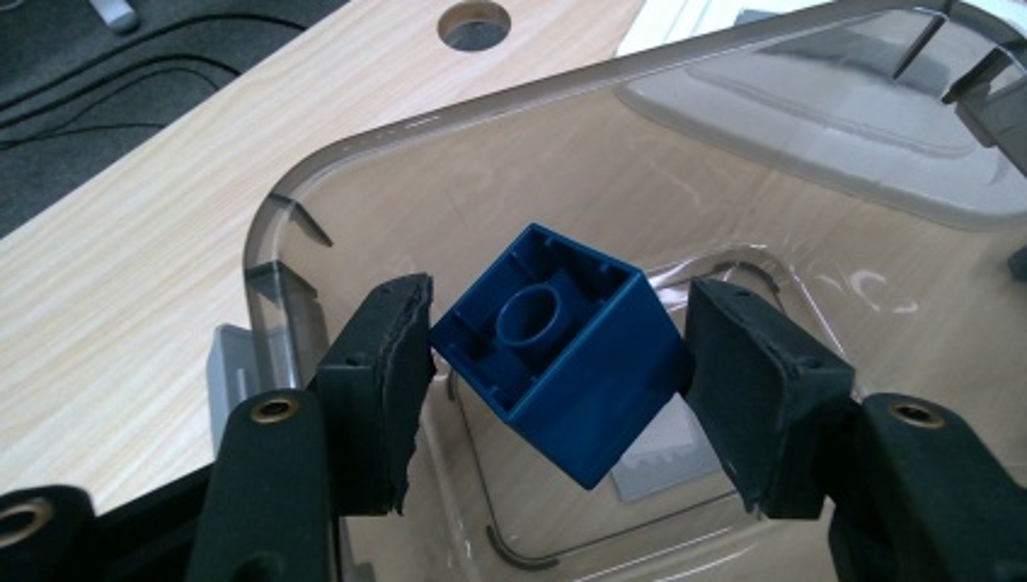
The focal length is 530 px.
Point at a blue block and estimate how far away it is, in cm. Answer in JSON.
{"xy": [558, 347], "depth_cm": 9.4}
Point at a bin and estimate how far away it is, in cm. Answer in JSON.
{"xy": [287, 219], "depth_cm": 14.7}
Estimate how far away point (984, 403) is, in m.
0.241
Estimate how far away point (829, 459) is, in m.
0.072
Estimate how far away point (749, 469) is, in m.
0.080
